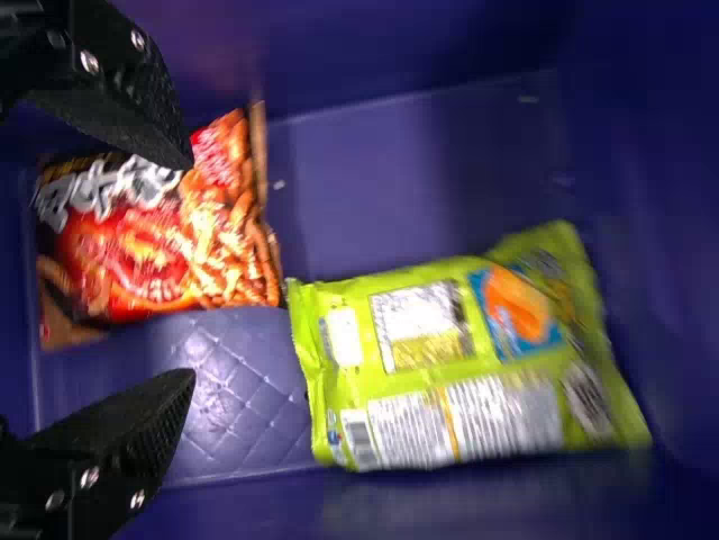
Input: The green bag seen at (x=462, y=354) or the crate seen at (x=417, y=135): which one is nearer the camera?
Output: The green bag
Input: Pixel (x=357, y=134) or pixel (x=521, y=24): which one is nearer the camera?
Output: Pixel (x=521, y=24)
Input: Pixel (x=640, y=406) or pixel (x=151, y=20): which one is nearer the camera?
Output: Pixel (x=151, y=20)
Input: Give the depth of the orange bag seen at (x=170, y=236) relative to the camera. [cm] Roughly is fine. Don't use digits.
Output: Thirty-four centimetres
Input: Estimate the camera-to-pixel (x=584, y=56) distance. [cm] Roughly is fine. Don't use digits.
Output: Thirty-one centimetres
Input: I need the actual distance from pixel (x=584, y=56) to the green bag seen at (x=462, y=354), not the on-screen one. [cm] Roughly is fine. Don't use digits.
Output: Twenty-three centimetres
